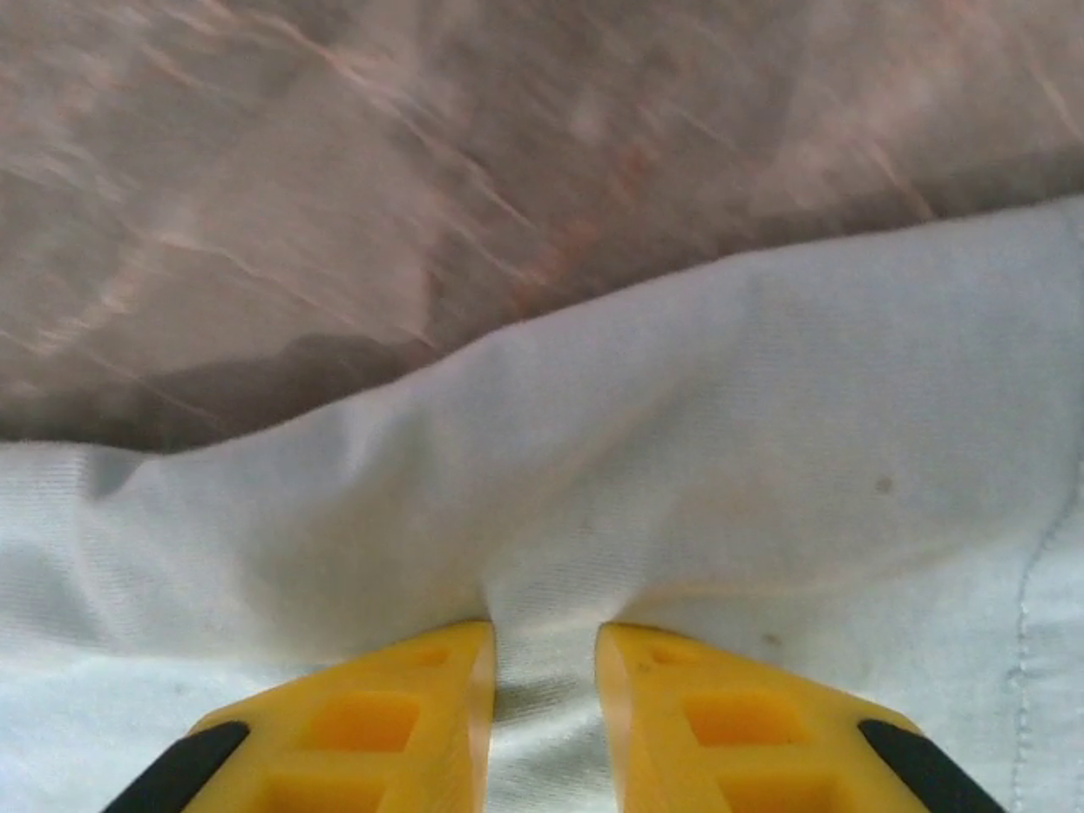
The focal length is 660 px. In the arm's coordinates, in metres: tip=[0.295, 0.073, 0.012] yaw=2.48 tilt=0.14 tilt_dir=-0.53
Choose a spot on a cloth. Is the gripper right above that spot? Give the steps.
Cloth: at (800, 458)
Going straight down, the gripper lands at: (551, 649)
Gap right in the picture ≈ 0.028 m
Gap up in the picture ≈ 0.036 m
Picture right, in the arm's axes = (cos(yaw), sin(yaw)) = (cos(2.48), sin(2.48)) = (-0.789, 0.614)
Picture up, in the arm's axes = (-sin(yaw), cos(yaw)) = (-0.614, -0.789)
Move = gap right * picture right + gap up * picture up = 0.028 * (-0.789, 0.614) + 0.036 * (-0.614, -0.789) = (-0.044, -0.011) m
New position = tip + move = (0.295, 0.073) + (-0.044, -0.011) = (0.251, 0.062) m
Distance to move = sqrt((-0.044)^2 + (-0.011)^2) = 0.045 m
Lined up (within 0.02 m)? 0.045 >= 0.02, so no
